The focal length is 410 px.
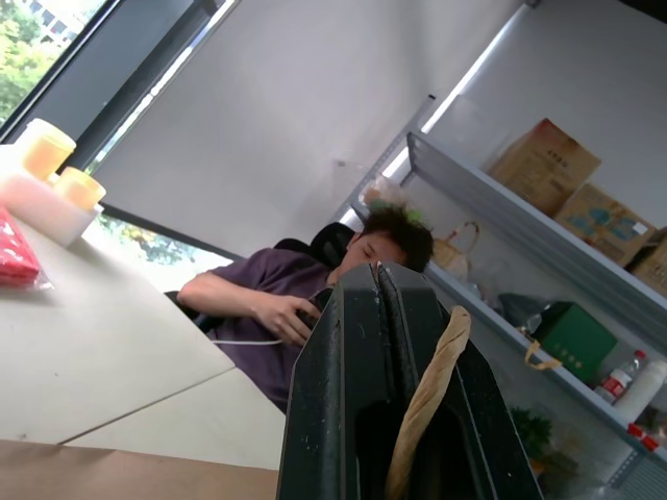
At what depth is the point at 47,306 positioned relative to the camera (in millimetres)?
444

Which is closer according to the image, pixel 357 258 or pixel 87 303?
pixel 87 303

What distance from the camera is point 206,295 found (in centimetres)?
97.7

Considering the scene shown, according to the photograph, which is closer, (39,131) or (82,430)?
(82,430)

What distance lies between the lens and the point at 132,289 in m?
0.634

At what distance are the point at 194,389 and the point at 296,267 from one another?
620mm

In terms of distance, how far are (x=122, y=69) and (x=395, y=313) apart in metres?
1.067

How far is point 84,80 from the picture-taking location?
917mm

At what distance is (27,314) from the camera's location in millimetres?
412

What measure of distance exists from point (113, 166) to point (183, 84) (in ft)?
0.846

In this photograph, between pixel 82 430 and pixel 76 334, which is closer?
pixel 82 430

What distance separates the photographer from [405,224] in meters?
1.033

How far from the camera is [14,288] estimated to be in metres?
0.424

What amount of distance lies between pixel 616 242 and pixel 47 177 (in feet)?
5.686

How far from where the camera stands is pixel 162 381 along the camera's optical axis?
486 millimetres

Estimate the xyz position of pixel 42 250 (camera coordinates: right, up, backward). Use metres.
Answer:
(-0.384, 0.001, -0.534)

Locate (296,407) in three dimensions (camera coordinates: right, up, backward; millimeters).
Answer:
(-6, -23, -61)

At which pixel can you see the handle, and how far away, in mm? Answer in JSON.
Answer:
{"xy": [426, 400], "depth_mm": 56}
